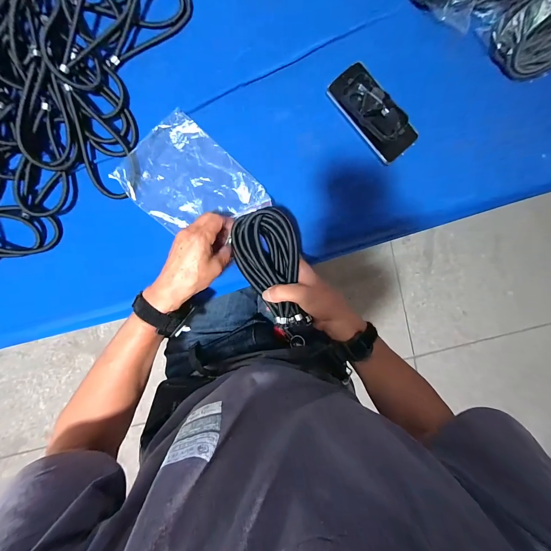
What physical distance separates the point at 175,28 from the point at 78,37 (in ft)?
0.467

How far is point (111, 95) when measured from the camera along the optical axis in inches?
15.93

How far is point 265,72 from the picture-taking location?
0.441 metres

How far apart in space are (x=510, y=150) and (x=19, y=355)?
1670 mm

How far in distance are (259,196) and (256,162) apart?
0.105 meters

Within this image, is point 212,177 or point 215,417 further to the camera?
point 212,177

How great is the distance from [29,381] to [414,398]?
1436 mm

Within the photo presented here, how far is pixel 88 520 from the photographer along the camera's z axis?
0.694ft

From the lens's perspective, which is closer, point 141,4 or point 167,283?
point 167,283

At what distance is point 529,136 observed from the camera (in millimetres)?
474

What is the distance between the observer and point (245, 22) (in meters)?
0.428

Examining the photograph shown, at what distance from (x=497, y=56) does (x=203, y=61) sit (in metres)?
0.483

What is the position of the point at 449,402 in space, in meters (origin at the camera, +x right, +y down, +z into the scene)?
(0.828, 0.601, 1.254)

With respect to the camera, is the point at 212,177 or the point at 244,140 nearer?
the point at 212,177

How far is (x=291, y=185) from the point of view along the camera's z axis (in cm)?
48.4

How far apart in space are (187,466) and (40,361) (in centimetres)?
123.6

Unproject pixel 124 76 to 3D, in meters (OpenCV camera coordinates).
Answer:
(-0.234, -0.308, 0.409)

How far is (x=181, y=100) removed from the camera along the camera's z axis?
43.0cm

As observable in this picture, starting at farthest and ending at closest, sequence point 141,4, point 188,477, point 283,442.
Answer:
point 141,4 → point 283,442 → point 188,477

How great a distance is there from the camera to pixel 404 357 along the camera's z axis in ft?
4.002

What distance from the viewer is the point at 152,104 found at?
42.1cm

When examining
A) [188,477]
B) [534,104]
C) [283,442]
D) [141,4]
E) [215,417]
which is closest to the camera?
[188,477]

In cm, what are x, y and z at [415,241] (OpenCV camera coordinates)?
(63.5, -15.3, 119.6)
